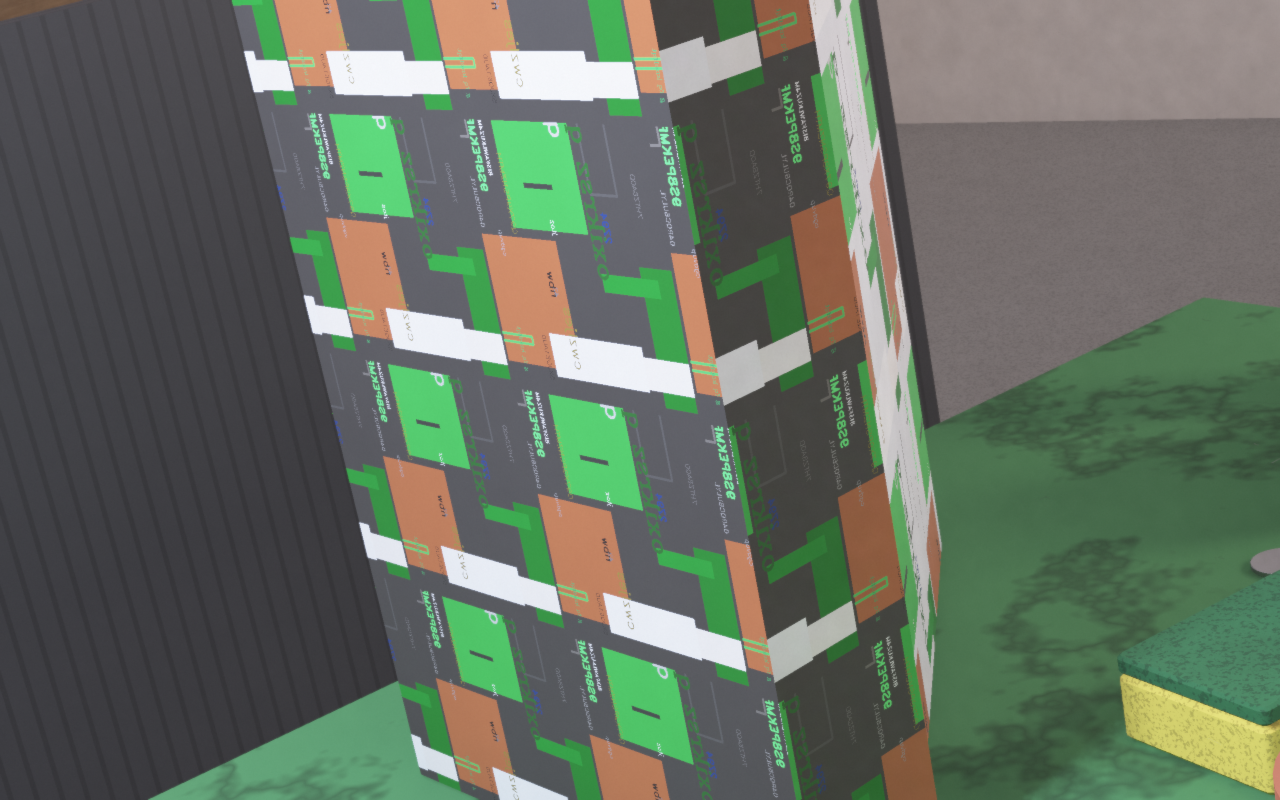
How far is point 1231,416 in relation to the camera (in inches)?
34.87

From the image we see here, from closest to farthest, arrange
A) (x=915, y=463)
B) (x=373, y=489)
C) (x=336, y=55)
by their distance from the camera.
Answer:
(x=336, y=55), (x=373, y=489), (x=915, y=463)

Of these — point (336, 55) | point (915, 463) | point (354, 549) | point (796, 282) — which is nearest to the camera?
point (796, 282)

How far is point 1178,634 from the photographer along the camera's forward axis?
2.132 feet

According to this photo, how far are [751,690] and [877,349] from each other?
0.481 feet

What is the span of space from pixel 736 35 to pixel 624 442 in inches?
4.45

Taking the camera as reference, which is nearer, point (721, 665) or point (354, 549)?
point (721, 665)

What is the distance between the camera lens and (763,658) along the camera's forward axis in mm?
554

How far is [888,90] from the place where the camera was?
118.0 centimetres

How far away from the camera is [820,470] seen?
0.556m

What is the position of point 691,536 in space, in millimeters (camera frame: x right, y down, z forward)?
(13, 35, 559)

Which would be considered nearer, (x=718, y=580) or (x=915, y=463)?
(x=718, y=580)

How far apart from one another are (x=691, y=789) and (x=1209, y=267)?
311.3cm

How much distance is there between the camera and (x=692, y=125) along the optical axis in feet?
1.680

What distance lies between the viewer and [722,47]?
51.5cm

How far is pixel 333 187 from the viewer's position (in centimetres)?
63.0

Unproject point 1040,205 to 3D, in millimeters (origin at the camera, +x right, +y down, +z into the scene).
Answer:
(764, -371, 4114)

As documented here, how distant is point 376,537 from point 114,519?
0.980 feet

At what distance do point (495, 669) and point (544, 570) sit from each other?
54mm

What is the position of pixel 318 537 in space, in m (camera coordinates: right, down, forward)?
(-0.150, 0.064, 1.006)

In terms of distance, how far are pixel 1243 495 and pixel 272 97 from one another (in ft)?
1.300

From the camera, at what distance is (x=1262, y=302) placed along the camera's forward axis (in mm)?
3338
